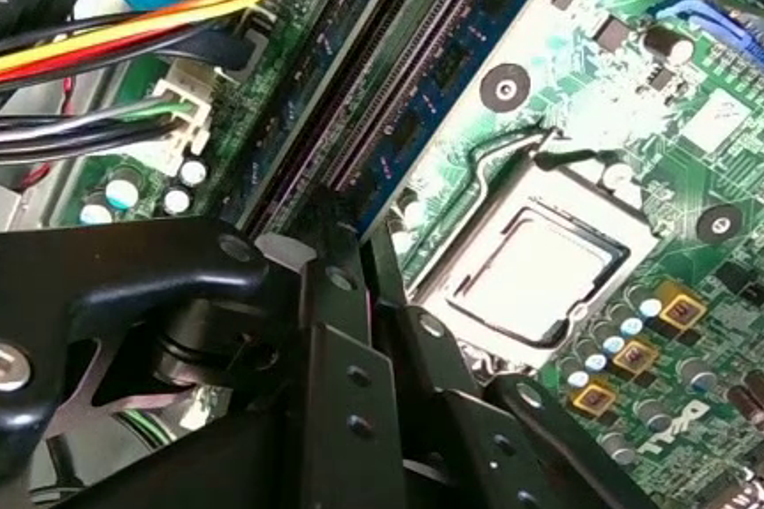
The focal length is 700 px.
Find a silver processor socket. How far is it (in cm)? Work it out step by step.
Location: (543, 253)
Edge pixels: (477, 347), (595, 186)
Size in pixels = √((595 - 477)² + (347 - 186)²) = 200 px
Real size ≈ 5.4 cm
Depth = focal length · real size / size in pixels = 700 · 5.4 / 200 = 18.9 cm
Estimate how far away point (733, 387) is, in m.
0.219
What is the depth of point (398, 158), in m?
0.156
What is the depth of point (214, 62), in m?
0.128
